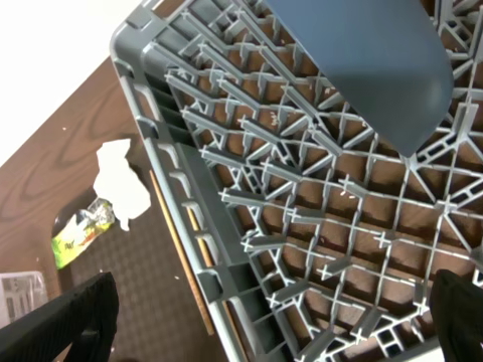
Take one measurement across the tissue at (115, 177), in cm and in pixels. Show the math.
True size: about 12.0 cm
Opposite edges: (103, 143), (131, 218)
Size in pixels = sqrt((131 - 103)^2 + (218 - 143)^2) = 80 px
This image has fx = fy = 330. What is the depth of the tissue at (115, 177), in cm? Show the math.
Distance = focal length * true size / size in pixels = 330 * 12.0 / 80 = 49.5 cm
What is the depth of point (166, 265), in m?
0.442
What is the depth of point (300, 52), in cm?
38.6
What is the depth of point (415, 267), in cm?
31.6
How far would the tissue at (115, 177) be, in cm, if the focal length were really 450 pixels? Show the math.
Distance = focal length * true size / size in pixels = 450 * 12.0 / 80 = 67.5 cm
